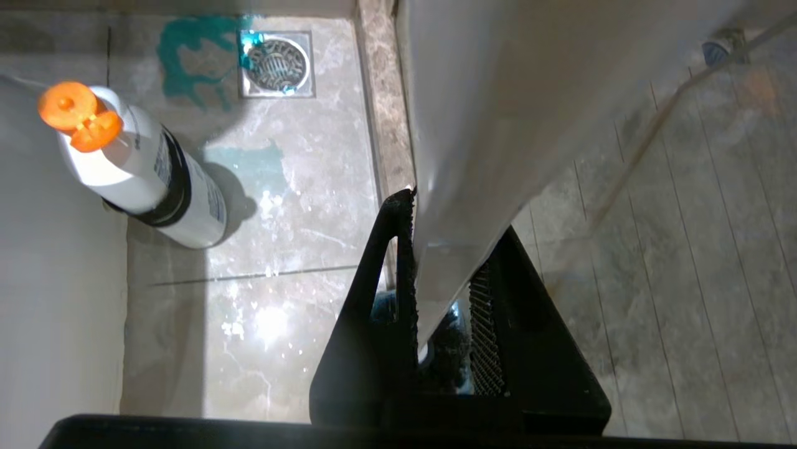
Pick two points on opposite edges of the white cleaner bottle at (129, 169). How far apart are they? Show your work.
True size ≈ 7.0 cm
Edge pixels: (106, 200), (163, 126)
Size in pixels = sqrt((163 - 106)^2 + (200 - 126)^2) = 93 px
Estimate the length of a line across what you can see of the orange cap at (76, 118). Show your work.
True size ≈ 2.7 cm
Edge pixels: (64, 132), (96, 97)
Size in pixels = sqrt((96 - 64)^2 + (132 - 97)^2) = 47 px
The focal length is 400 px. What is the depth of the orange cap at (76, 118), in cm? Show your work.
Distance from the camera = focal length * true size / size in pixels = 400 * 2.7 / 47 = 23.0 cm
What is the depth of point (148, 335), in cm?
45.1
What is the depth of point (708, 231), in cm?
61.0
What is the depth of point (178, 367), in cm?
45.0
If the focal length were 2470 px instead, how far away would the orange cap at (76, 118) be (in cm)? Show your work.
Distance from the camera = focal length * true size / size in pixels = 2470 * 2.7 / 47 = 141.9 cm
